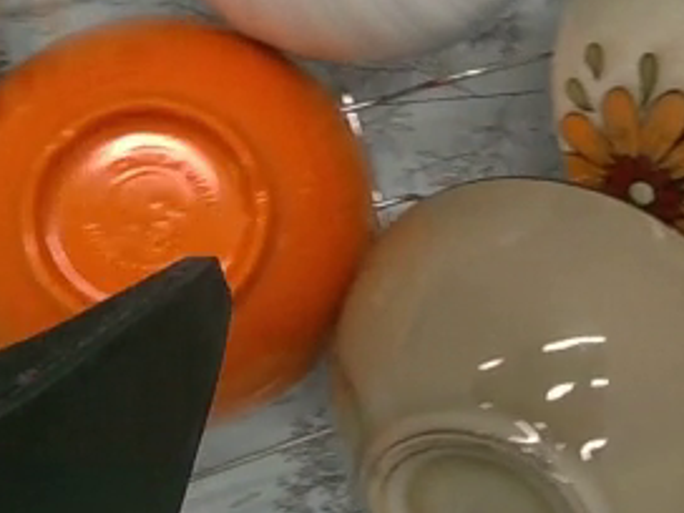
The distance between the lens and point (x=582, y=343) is 21 cm.
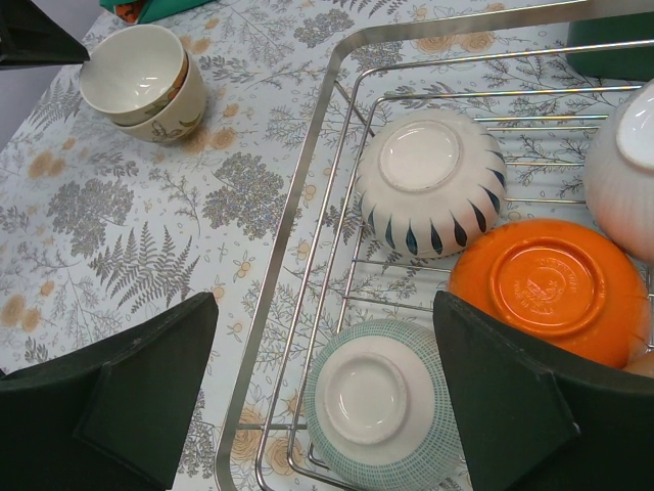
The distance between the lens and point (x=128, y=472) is 9 cm.
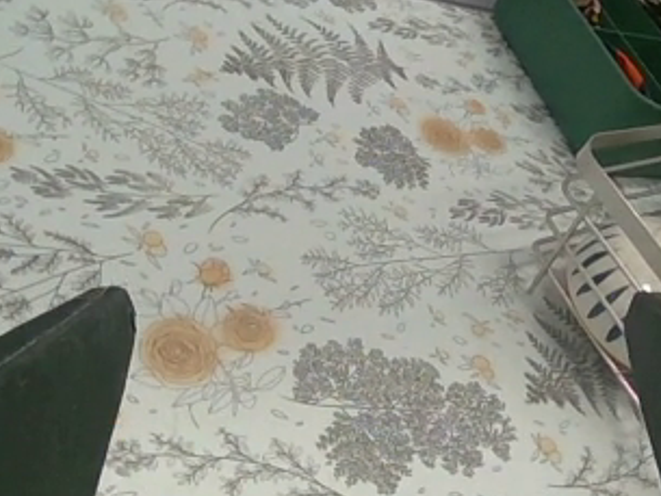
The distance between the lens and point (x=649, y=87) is 67 cm.
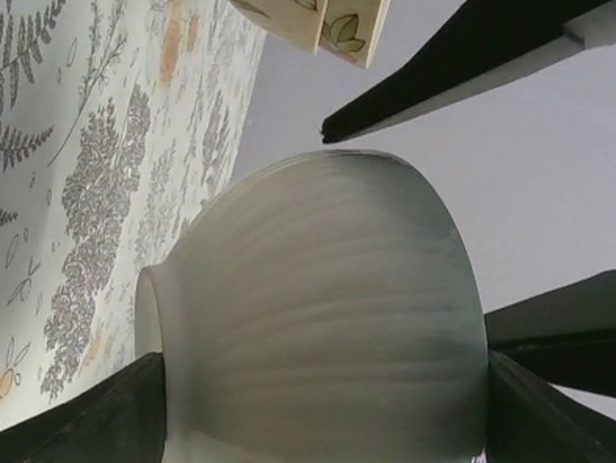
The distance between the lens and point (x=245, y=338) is 13 cm.
